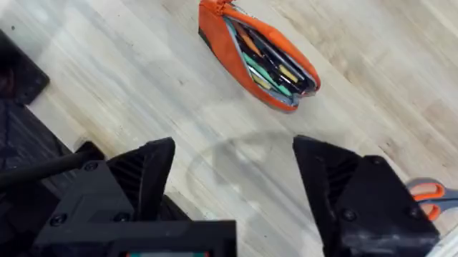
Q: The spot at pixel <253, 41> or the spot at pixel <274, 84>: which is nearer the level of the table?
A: The one that's lower is the spot at pixel <274, 84>.
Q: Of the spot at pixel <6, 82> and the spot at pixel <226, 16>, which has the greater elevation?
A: The one that's higher is the spot at pixel <226, 16>.
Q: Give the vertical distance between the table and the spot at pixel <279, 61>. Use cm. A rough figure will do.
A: Measured up from the table, the spot at pixel <279, 61> is at 8 cm.
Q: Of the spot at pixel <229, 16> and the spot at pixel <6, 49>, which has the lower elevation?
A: Of the spot at pixel <229, 16> and the spot at pixel <6, 49>, the spot at pixel <6, 49> is lower.
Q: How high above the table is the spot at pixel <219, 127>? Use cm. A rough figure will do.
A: Measured up from the table, the spot at pixel <219, 127> is at 0 cm.
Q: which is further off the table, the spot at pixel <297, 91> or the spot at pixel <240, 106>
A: Of the spot at pixel <297, 91> and the spot at pixel <240, 106>, the spot at pixel <297, 91> is higher.
